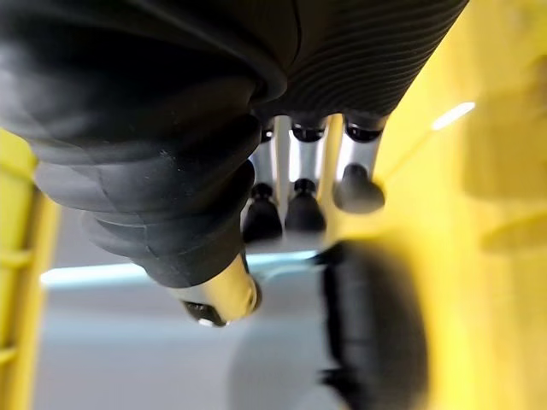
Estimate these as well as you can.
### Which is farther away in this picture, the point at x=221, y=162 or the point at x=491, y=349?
the point at x=491, y=349

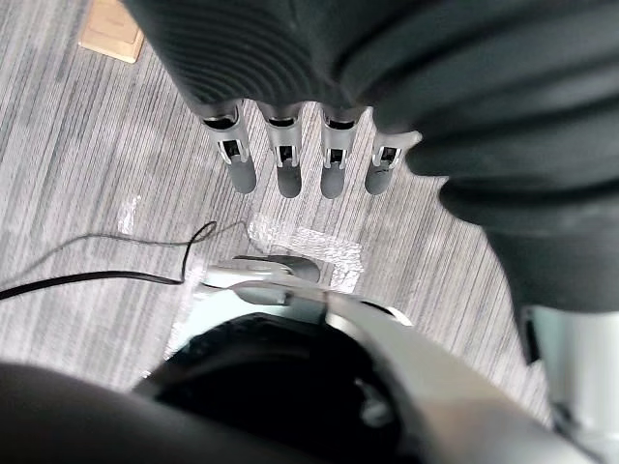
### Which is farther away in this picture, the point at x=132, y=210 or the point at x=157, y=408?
the point at x=132, y=210

